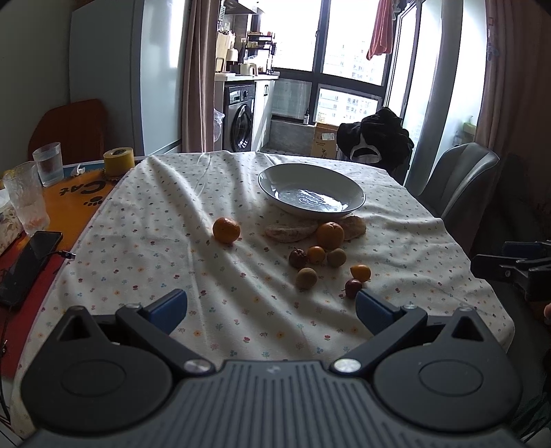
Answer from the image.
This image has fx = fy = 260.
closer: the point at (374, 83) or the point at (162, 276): The point at (162, 276)
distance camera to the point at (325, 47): 2291 mm
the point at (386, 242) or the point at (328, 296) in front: The point at (328, 296)
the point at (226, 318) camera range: 265 mm
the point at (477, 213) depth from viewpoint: 1076 mm
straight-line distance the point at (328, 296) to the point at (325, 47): 2959 mm
